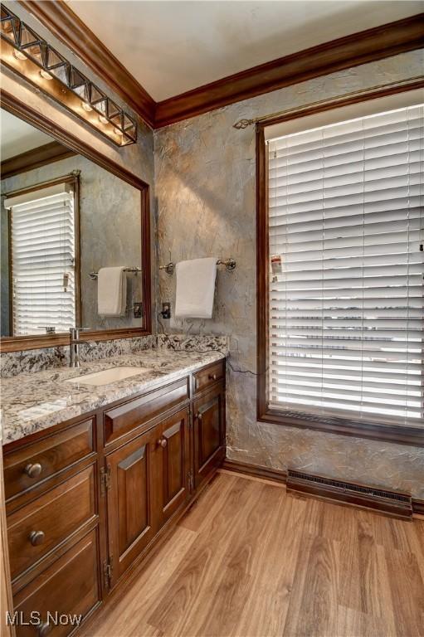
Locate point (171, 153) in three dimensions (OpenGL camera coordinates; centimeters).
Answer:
(-31, 124, -215)

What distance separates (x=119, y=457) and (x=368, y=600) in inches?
44.6

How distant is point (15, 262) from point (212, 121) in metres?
1.61

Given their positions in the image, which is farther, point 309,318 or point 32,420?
point 309,318

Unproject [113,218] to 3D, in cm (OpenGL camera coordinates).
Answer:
(-64, 64, -185)

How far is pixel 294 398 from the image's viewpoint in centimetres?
185

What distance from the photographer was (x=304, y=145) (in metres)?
1.76

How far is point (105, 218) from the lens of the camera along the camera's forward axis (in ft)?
5.89

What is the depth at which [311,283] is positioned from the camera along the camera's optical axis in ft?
5.81

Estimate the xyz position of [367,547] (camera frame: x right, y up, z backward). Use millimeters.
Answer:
(750, -1105, -1386)

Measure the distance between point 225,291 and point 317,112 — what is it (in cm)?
122

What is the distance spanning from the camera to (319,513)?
5.30 ft

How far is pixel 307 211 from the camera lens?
1763 mm

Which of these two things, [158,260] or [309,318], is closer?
[309,318]

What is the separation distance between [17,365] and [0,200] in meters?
0.73

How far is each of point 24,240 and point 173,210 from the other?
3.58ft

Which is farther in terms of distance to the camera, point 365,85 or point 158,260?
point 158,260

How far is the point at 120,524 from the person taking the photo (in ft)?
3.62

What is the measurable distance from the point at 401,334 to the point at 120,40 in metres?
2.26

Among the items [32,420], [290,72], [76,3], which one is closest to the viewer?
[32,420]

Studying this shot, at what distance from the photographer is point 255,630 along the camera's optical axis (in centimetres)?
103

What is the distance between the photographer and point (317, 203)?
1.74m

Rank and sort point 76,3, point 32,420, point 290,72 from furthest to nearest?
point 290,72 → point 76,3 → point 32,420
